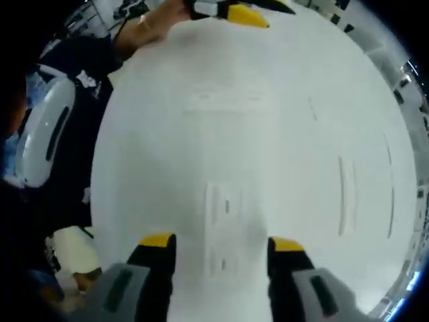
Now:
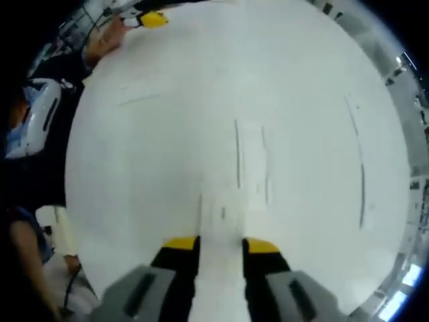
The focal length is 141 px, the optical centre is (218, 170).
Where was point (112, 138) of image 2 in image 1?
[206, 172]
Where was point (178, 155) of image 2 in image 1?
[306, 202]
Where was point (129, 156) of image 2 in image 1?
[243, 203]
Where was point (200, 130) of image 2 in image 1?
[322, 176]
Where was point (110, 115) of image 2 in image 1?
[192, 134]
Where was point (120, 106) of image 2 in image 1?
[209, 124]
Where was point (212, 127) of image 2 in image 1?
[330, 172]
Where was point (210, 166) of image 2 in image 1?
[328, 210]
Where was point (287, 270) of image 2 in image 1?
on the gripper
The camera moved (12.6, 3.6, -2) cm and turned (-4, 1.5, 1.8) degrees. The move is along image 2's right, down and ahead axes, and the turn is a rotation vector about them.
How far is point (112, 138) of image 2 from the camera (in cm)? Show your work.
Match in image 1: (206, 172)
Lens distortion: too large to triangulate
Depth ≈ 14.5 cm
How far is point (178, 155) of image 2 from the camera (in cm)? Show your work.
Match in image 1: (306, 202)
Lens distortion: too large to triangulate
Depth ≈ 14.2 cm
